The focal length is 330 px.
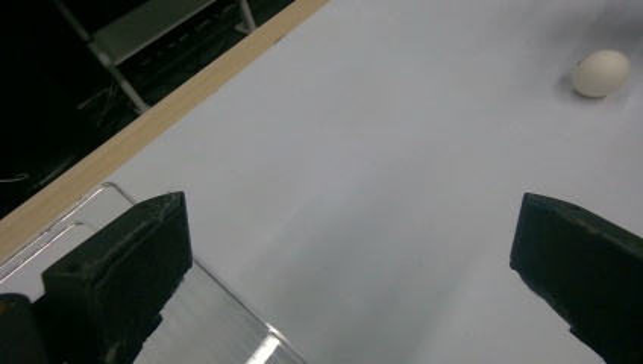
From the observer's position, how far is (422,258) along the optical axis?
25.2 cm

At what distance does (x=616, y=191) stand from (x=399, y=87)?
216mm

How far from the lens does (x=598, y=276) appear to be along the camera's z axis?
6.7cm

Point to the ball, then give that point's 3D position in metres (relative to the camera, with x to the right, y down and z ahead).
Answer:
(601,73), at (0.242, -0.094, 0.283)

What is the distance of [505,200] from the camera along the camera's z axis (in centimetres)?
26.6

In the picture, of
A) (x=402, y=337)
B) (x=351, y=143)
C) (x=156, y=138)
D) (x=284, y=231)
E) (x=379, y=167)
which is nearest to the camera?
(x=402, y=337)

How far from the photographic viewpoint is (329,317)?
0.787 feet

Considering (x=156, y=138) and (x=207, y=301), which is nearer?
(x=207, y=301)

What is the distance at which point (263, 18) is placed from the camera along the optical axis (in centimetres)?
203.3

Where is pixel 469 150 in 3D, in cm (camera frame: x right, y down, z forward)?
(13.6, -2.9, 30.2)

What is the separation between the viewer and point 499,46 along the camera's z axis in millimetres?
378

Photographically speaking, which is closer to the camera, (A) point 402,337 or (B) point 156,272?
(B) point 156,272

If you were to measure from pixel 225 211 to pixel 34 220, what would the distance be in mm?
245

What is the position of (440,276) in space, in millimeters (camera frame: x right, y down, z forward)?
(87, 69, 241)

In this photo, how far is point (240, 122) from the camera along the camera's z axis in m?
0.389

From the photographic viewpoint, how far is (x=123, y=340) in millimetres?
59

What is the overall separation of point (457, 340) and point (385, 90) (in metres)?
0.261

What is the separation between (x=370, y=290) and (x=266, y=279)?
3.32 inches
